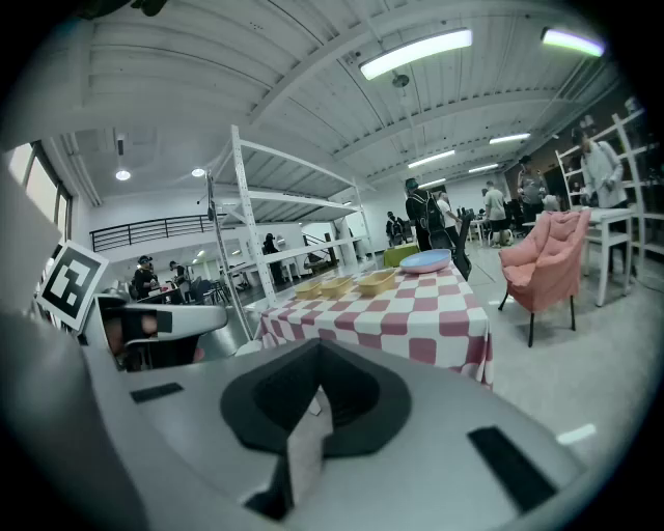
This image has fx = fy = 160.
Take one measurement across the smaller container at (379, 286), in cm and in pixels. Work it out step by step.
Real size ≈ 15.1 cm
Edges: (359, 289), (395, 277)
Apparent size = √((395 − 359)² + (289 − 277)²) = 38 px
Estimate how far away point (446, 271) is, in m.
0.557
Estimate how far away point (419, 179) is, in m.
4.479
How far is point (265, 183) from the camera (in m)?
1.569
